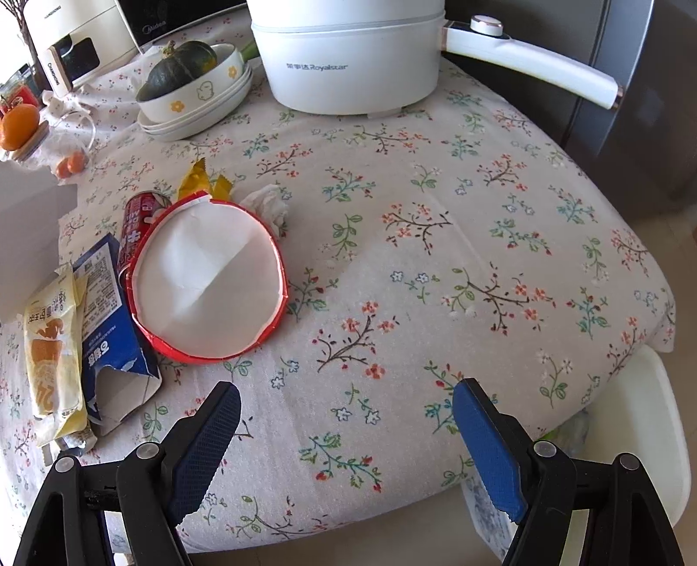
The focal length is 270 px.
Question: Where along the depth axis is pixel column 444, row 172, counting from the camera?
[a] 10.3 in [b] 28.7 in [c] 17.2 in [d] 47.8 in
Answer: a

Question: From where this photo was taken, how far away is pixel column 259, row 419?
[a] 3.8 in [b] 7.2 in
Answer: b

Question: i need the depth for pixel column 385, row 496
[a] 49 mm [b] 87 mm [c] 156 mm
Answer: c

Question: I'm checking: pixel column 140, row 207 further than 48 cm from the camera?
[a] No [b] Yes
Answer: a

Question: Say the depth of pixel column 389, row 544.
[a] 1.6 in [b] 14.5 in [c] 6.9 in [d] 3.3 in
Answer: b

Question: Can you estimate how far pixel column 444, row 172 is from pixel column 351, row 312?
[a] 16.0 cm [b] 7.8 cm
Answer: a

